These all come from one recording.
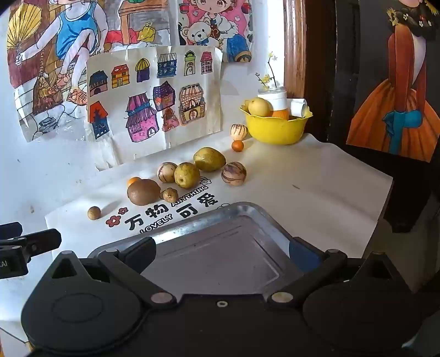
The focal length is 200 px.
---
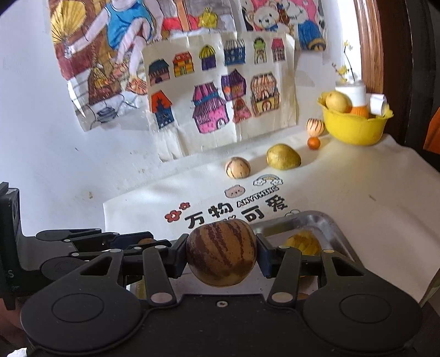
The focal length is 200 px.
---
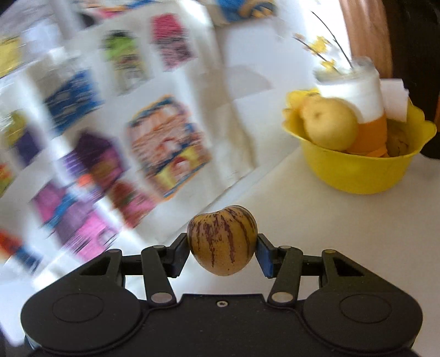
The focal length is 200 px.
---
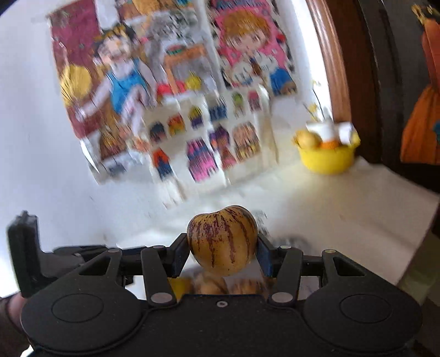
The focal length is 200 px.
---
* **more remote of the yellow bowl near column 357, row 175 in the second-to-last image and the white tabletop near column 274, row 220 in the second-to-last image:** the white tabletop
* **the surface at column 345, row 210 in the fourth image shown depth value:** 41.0 centimeters
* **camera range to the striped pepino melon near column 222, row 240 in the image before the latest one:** 11.4 centimeters
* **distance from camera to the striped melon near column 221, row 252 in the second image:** 10.9 centimeters
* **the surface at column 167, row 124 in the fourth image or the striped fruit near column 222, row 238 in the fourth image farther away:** the surface at column 167, row 124 in the fourth image
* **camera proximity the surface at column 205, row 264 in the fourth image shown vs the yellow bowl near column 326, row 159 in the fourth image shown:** the surface at column 205, row 264 in the fourth image shown
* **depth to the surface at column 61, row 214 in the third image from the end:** 42.0 centimeters
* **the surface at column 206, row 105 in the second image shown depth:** 42.0 centimeters
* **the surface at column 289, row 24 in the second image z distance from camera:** 36.6 centimeters
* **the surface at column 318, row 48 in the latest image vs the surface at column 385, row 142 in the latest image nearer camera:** the surface at column 318, row 48 in the latest image
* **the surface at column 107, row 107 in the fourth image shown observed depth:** 39.8 centimeters
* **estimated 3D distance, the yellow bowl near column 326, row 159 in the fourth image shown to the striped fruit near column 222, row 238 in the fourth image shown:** 48.7 centimeters
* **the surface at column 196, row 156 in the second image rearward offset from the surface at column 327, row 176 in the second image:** 10.1 centimeters
